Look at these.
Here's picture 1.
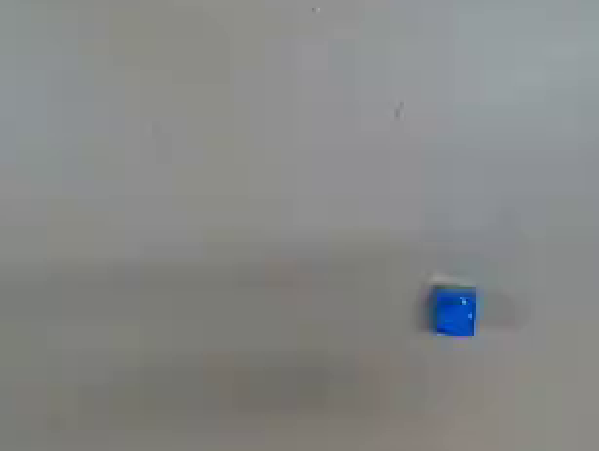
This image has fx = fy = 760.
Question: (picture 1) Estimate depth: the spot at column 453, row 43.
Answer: From where the picture was taken, the spot at column 453, row 43 is about 0.576 m away.

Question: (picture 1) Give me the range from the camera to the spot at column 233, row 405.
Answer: As far as I can tell, the spot at column 233, row 405 is 0.636 m from the camera.

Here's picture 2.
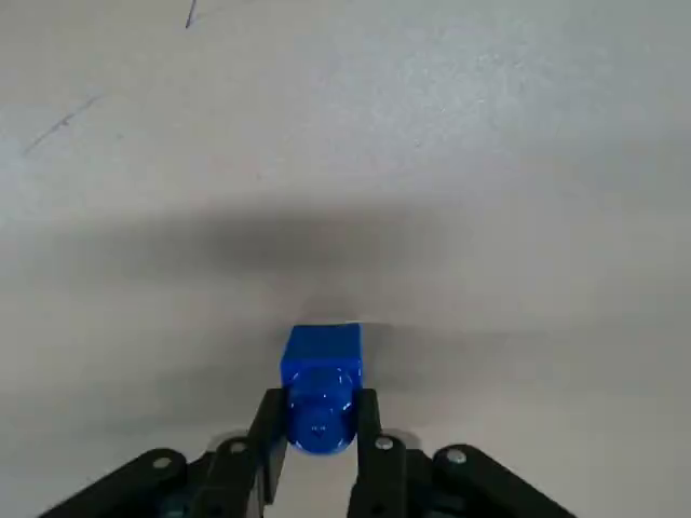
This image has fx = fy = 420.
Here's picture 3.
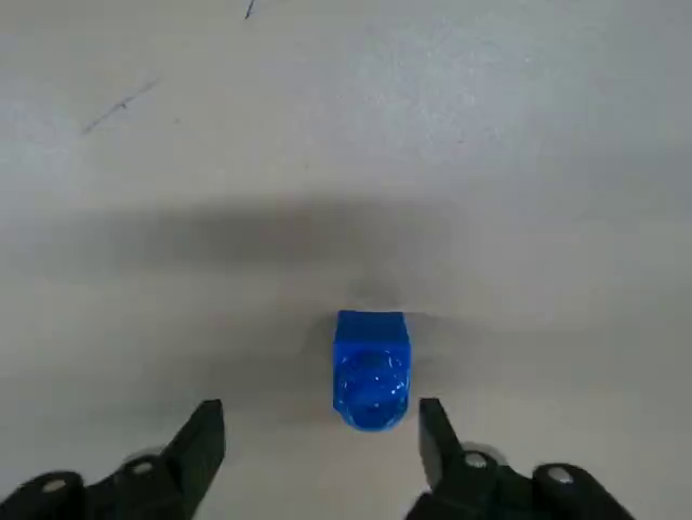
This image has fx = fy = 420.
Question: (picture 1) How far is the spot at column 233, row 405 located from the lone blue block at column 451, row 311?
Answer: The real-world distance between the spot at column 233, row 405 and the lone blue block at column 451, row 311 is approximately 0.204 m.

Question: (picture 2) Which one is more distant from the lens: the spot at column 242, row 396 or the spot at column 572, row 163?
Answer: Measured from the camera, the farther of the spot at column 242, row 396 and the spot at column 572, row 163 is the spot at column 242, row 396.

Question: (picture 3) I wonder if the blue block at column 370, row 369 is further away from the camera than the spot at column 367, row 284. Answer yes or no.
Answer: no

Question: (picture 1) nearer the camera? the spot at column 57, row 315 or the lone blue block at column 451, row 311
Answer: Between the spot at column 57, row 315 and the lone blue block at column 451, row 311, the one that comes first in depth is the lone blue block at column 451, row 311.

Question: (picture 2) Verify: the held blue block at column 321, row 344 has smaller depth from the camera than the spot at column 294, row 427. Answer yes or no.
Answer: no

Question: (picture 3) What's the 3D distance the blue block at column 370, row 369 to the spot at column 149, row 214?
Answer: The spot at column 149, row 214 lies at a distance from the blue block at column 370, row 369 of about 0.122 m.

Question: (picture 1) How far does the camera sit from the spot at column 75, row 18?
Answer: The spot at column 75, row 18 lies at roughly 0.621 m from the camera.

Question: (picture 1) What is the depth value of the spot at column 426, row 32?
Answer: Relative to the camera, the spot at column 426, row 32 sits at a depth of 0.579 m.

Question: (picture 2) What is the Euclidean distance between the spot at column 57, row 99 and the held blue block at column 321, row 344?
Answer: The 3D distance between the spot at column 57, row 99 and the held blue block at column 321, row 344 comes to 0.145 m.

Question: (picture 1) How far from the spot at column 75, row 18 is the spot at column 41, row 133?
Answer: A straight line from the spot at column 41, row 133 to the spot at column 75, row 18 would be 0.095 m long.

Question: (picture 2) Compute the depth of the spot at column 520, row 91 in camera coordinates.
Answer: In camera coordinates, the spot at column 520, row 91 has a depth of 0.162 m.

